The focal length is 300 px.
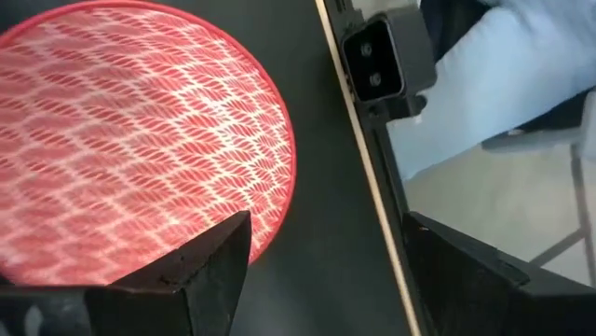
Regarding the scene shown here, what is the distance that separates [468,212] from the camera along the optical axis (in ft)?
4.307

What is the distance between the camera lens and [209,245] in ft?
0.251

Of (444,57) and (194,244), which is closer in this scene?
(194,244)

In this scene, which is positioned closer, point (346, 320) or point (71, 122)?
point (71, 122)

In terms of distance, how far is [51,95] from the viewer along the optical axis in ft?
0.406

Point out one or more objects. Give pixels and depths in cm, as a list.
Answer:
- red patterned bowl (122,140): 15.4 cm

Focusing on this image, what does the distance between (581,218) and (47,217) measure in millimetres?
2193

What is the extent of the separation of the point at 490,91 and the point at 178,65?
0.540 metres

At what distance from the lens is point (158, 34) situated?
12.6 cm

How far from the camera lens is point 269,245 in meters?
0.195

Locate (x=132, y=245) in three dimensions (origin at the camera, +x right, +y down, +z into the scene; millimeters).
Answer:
(-82, 36, 147)

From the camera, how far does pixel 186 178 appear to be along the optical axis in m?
0.166

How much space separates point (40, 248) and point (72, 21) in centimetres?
8.5

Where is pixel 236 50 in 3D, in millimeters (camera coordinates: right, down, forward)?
(-27, -50, 124)

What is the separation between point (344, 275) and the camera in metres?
0.218

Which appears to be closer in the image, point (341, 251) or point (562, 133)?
point (341, 251)

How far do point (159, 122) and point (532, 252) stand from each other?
6.101 ft

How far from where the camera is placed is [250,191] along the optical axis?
0.163m
